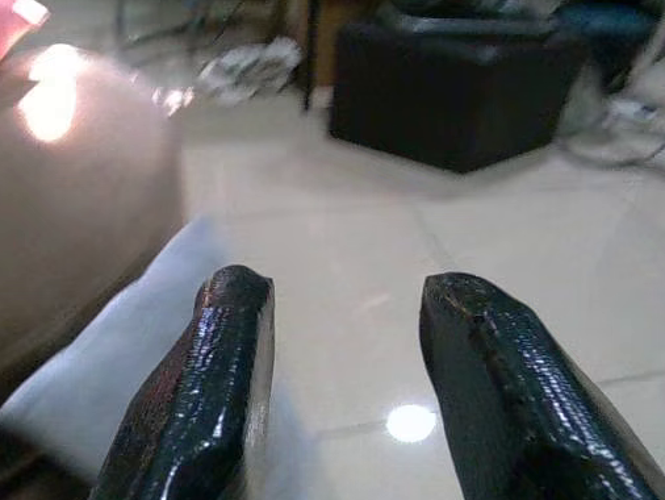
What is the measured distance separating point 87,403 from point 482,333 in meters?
0.357

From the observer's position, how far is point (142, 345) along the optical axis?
394 millimetres

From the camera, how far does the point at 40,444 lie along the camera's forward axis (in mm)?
352

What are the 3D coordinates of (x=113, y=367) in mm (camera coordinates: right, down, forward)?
(-157, 85, 376)

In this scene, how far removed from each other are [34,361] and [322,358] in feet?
1.601

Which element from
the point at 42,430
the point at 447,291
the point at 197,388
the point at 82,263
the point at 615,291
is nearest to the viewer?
the point at 197,388

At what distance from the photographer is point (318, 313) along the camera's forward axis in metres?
0.896

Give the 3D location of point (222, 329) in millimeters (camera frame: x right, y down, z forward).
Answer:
(-15, 11, 71)

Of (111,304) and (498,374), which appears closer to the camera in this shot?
(498,374)

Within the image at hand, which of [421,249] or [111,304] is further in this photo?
[421,249]

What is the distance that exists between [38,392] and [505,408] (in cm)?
36.6

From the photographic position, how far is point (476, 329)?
2.94 inches

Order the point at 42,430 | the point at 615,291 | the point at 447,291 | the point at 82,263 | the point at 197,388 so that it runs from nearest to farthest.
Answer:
the point at 197,388 < the point at 447,291 < the point at 42,430 < the point at 82,263 < the point at 615,291

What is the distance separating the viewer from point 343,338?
2.835 ft

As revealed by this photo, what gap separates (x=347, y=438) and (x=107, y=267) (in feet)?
1.391

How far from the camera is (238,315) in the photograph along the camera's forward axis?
75 millimetres

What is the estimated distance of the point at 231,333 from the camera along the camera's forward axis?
0.231ft

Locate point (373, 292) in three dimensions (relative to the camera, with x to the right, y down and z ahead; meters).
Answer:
(0.071, 0.075, 0.938)

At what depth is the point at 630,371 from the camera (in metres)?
0.861

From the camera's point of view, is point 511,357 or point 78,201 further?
point 78,201

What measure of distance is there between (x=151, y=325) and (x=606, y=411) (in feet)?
1.265

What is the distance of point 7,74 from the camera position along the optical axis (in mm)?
639

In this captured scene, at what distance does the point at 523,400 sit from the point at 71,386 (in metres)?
0.366
